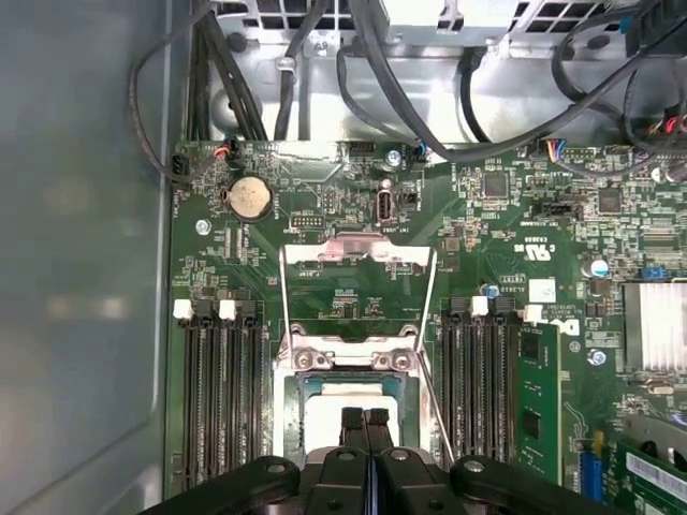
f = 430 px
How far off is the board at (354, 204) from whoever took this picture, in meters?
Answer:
about 0.212 meters
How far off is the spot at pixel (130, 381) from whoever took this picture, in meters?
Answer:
about 0.176 meters
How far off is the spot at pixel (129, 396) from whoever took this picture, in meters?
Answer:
about 0.175 meters
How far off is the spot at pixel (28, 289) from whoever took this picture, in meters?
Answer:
about 0.112 meters
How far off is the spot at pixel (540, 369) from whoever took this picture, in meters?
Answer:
about 0.184 meters
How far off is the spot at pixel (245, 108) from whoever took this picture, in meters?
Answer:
about 0.226 meters
